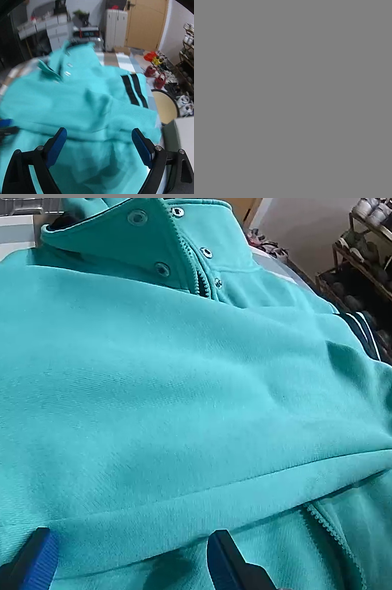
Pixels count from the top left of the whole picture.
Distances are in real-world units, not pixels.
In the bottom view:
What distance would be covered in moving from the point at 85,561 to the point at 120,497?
0.083ft

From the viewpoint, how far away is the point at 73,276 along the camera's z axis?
5.53 inches

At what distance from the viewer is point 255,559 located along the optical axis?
0.403ft

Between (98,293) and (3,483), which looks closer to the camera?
(3,483)

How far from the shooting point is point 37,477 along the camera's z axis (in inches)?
3.53

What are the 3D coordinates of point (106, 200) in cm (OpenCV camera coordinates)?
(-5.9, -15.5, 20.3)

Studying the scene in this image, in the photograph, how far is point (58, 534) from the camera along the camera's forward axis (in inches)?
3.40

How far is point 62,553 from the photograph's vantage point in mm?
85

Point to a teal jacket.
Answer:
(81, 396)

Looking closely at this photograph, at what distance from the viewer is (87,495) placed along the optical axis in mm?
95

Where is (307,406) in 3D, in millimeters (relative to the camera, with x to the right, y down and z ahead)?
(62, 4, 166)

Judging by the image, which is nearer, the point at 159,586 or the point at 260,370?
the point at 159,586

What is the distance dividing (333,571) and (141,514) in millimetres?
111

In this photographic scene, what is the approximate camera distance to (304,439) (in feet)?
0.486

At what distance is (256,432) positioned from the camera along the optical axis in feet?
0.451

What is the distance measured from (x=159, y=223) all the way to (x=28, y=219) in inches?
6.28

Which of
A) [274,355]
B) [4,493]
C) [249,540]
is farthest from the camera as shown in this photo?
[274,355]

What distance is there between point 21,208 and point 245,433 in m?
0.781
